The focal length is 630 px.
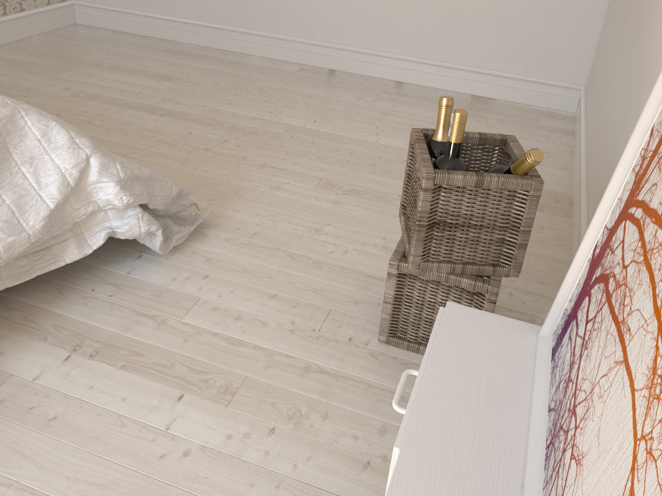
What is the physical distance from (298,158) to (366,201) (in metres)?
0.44

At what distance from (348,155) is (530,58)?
4.42 feet

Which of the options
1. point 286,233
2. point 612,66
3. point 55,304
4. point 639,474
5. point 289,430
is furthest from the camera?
point 612,66

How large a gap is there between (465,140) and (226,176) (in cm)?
114

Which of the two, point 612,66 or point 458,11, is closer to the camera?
point 612,66

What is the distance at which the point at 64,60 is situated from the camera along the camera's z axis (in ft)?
11.6

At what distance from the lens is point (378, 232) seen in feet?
7.26

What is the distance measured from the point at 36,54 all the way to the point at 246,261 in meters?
2.45

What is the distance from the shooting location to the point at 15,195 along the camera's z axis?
1602mm

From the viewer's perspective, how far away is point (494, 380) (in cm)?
101

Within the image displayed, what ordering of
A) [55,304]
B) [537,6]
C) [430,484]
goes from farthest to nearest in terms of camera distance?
[537,6] > [55,304] > [430,484]

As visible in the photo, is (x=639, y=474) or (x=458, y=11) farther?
(x=458, y=11)

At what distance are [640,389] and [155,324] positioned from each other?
1.38 meters

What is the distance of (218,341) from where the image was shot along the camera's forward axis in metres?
1.69

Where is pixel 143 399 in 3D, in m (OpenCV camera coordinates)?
(-0.44, 0.35, 1.51)

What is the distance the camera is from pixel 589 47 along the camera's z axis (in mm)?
3245

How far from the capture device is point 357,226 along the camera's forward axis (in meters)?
2.23

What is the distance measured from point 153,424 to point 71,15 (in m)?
3.62

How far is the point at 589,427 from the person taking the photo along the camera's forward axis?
0.68 m

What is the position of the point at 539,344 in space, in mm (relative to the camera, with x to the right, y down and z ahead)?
(349, 160, 1077)

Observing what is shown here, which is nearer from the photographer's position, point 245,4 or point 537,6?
point 537,6

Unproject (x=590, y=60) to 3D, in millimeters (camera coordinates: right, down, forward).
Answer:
(1373, -992, 3276)

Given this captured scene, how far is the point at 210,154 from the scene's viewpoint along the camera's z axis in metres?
2.64
